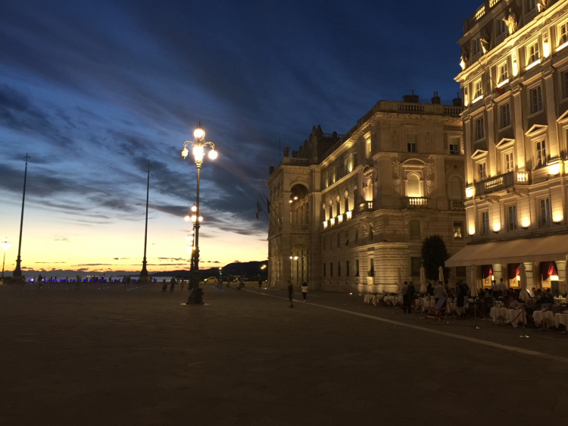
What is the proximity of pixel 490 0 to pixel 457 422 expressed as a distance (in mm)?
33527

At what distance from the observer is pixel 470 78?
35469 mm

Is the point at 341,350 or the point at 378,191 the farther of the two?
the point at 378,191

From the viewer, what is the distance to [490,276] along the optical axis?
33500 mm

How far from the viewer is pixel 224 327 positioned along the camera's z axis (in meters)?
17.8

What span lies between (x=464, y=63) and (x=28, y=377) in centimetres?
3535

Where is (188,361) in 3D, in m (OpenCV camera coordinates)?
(-2.04, 3.18, 10.82)

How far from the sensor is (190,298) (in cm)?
2969

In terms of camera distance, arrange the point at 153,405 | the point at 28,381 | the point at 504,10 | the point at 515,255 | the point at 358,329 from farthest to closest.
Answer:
the point at 504,10
the point at 515,255
the point at 358,329
the point at 28,381
the point at 153,405

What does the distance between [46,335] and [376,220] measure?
36243 mm

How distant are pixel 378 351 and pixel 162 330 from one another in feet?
24.6

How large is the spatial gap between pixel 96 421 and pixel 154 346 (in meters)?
6.56

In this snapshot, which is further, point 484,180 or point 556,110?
point 484,180

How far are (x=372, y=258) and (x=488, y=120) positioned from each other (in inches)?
746

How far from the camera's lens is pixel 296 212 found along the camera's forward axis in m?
77.6

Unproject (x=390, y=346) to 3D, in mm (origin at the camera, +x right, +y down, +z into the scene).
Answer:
(2856, 3588, 13516)

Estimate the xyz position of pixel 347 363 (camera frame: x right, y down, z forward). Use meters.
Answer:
(1.37, 3.23, 10.80)

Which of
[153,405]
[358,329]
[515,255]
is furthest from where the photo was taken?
[515,255]

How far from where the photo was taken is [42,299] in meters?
34.0

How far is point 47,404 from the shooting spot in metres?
7.24

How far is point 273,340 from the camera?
1431cm

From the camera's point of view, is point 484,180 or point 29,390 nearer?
point 29,390

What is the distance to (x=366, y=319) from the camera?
22094 millimetres
